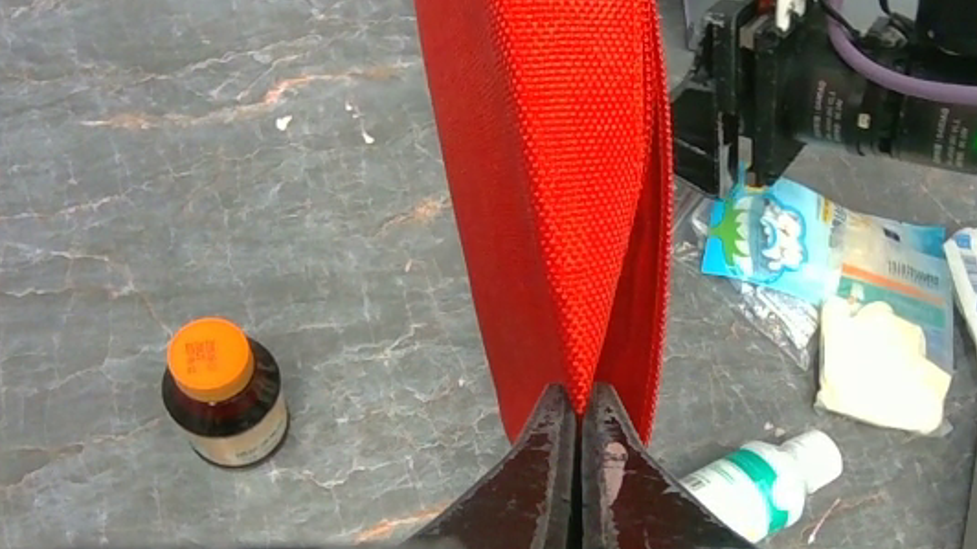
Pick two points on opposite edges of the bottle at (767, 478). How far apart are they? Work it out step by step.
Real size ≈ 4.4 cm
Edges: (748, 443), (792, 523)
Size in pixels = √((792 - 748)² + (523 - 443)²) = 91 px
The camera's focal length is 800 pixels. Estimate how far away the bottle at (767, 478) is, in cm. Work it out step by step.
Distance = focal length · real size / size in pixels = 800 · 4.4 / 91 = 38.7 cm
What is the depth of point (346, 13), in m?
0.50
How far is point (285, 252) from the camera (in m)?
0.42
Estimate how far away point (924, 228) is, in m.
0.54
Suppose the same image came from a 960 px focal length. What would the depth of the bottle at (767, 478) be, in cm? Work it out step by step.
Distance = focal length · real size / size in pixels = 960 · 4.4 / 91 = 46.4 cm
